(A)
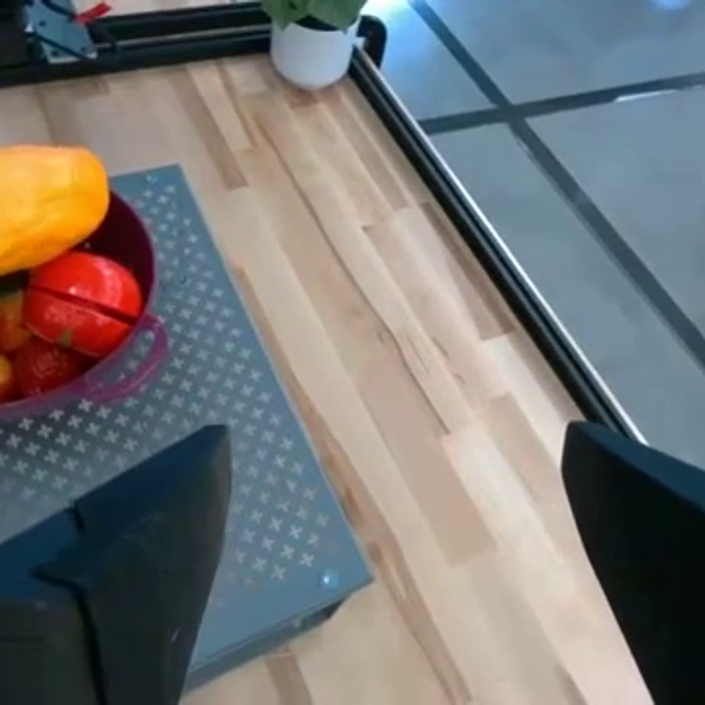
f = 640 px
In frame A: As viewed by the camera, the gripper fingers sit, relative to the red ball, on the right.
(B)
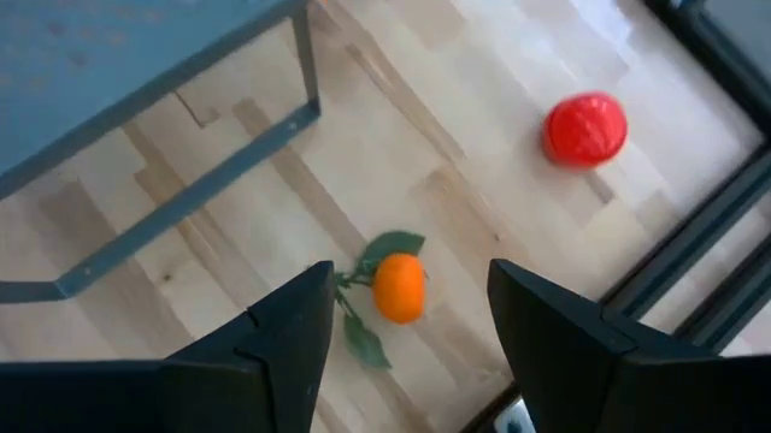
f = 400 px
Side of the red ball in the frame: right.
